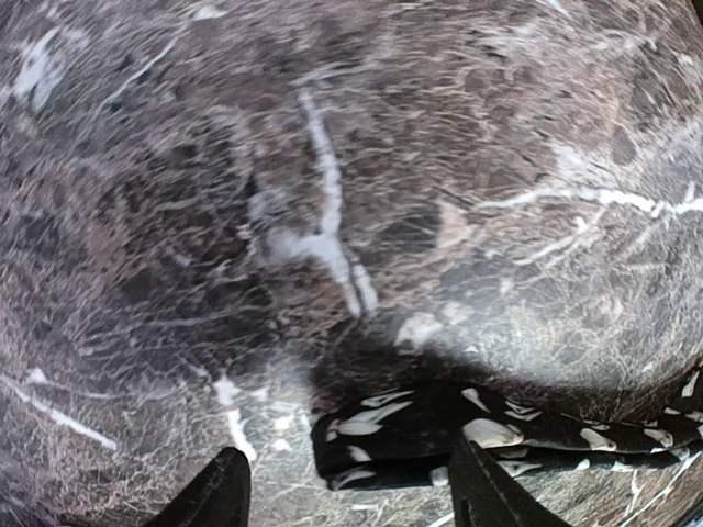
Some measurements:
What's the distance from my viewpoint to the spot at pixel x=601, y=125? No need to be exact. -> 114 mm
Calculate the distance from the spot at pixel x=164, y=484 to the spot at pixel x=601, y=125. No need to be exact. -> 224 mm
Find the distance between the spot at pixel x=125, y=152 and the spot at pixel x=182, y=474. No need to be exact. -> 120 mm
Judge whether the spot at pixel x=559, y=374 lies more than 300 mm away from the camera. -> no
